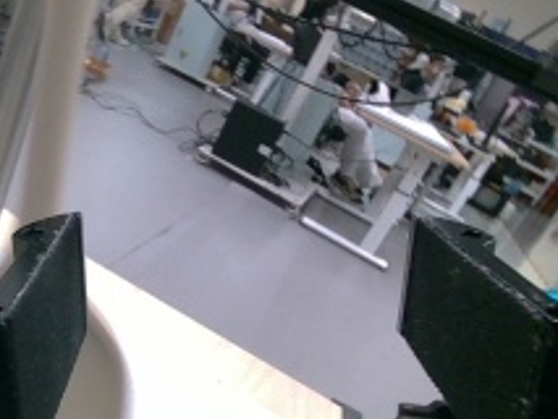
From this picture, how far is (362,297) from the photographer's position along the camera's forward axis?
259.5 centimetres

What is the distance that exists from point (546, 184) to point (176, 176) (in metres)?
3.998

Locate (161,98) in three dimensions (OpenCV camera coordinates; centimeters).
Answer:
(-83.4, -78.2, 394.9)

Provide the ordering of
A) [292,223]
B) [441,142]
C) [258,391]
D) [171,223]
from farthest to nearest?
1. [292,223]
2. [441,142]
3. [171,223]
4. [258,391]

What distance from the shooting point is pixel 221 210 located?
2.680m

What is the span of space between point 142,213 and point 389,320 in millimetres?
1137

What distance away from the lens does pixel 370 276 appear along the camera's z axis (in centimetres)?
286.5

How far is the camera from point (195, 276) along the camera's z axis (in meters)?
2.001

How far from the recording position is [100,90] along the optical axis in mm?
3500

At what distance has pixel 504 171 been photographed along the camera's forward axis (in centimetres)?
542.0

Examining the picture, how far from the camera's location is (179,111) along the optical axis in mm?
3856

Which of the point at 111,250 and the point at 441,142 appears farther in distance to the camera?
the point at 441,142

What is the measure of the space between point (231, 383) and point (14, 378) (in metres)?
0.440

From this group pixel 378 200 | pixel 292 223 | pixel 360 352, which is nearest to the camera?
pixel 360 352

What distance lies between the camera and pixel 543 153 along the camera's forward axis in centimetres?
555.1

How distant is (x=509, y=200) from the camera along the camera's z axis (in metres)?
5.513

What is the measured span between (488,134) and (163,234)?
2.484m

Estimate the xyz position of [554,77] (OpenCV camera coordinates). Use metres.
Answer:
(0.377, -0.183, 0.864)

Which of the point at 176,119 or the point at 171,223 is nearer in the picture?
the point at 171,223

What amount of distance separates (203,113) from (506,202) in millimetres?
3076

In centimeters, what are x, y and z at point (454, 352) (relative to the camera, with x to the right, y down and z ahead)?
(2.8, 2.3, 9.6)

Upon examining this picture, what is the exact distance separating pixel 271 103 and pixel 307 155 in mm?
378

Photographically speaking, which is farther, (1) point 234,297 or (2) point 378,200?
(2) point 378,200
